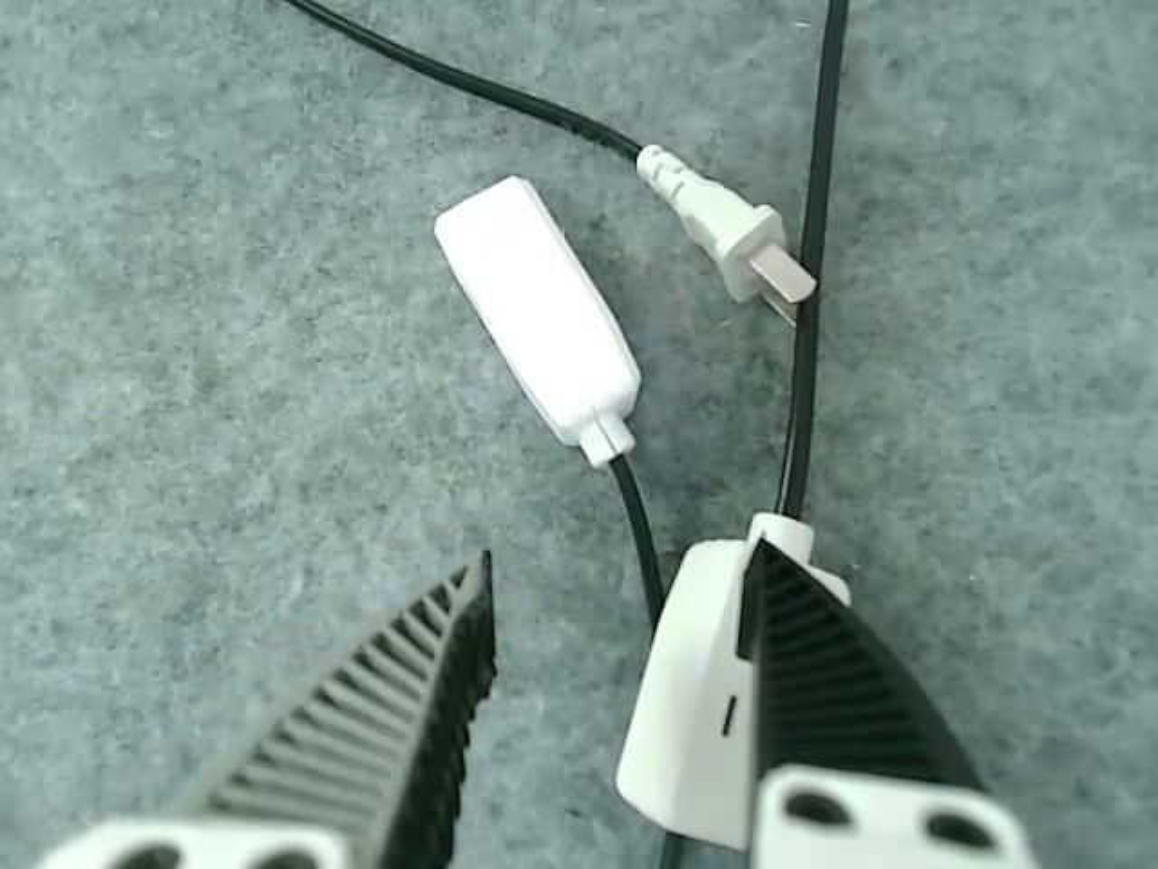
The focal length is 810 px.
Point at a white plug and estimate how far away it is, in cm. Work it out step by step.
Position in the image: (532, 294)
Opposite edges: (474, 196), (626, 449)
Size in pixels = sqrt((626 - 474)**2 + (449 - 196)**2) = 295 px
Actual size ~ 5.7 cm
Distance = focal length * actual size / size in pixels = 810 * 5.7 / 295 = 15.7 cm
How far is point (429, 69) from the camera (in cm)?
19.8
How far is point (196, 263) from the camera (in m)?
0.193
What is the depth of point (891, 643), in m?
0.161
